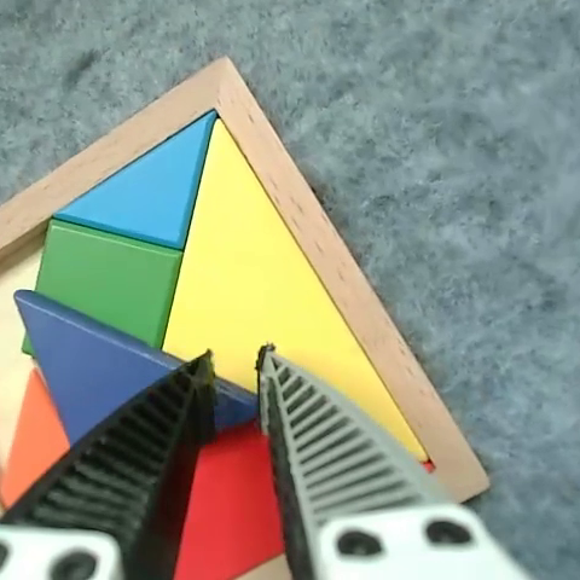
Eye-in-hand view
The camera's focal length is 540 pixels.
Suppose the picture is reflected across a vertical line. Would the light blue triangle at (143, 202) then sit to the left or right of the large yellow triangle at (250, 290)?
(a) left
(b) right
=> (b) right
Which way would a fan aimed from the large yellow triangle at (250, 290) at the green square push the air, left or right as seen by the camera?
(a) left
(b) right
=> (a) left
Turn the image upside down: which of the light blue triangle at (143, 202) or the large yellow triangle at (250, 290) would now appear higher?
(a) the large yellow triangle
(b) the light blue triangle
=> (a) the large yellow triangle
